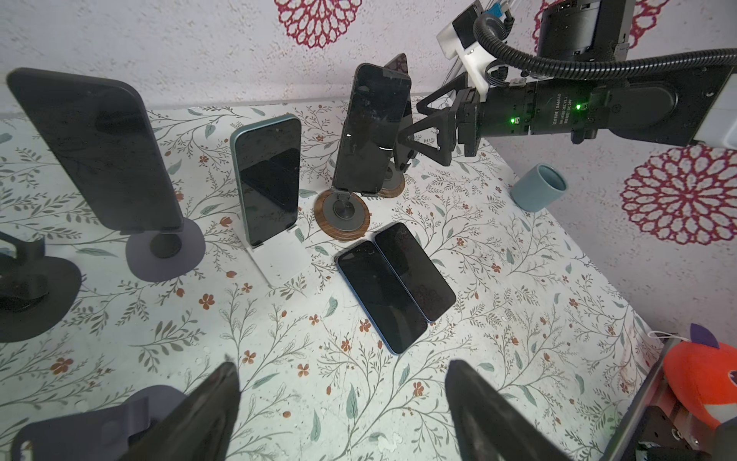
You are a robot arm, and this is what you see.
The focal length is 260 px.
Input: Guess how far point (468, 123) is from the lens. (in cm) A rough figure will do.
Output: Its depth is about 31 centimetres.
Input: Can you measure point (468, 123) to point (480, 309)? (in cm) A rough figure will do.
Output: The distance is about 27 centimetres.
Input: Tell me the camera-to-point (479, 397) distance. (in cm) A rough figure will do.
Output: Close to 8 centimetres.
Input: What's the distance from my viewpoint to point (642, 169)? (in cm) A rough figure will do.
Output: Close to 51 centimetres.
